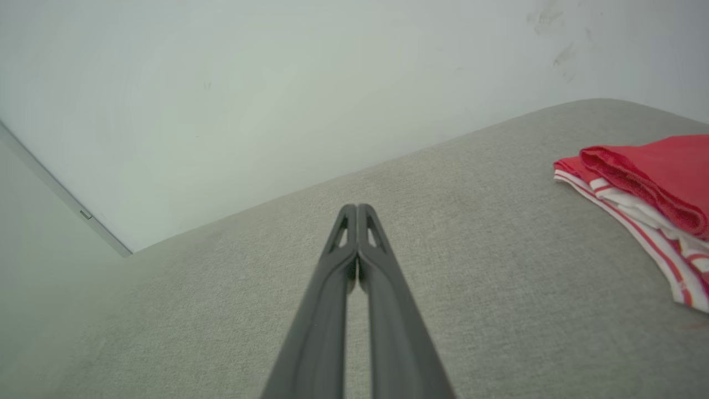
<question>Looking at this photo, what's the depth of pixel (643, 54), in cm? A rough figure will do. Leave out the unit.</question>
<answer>52</answer>
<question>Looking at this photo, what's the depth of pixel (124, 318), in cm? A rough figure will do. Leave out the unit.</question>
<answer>38</answer>
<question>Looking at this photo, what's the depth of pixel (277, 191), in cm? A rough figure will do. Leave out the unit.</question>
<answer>77</answer>
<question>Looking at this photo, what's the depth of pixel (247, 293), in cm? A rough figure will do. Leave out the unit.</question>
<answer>31</answer>
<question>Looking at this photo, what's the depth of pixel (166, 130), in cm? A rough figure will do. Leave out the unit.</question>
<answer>71</answer>
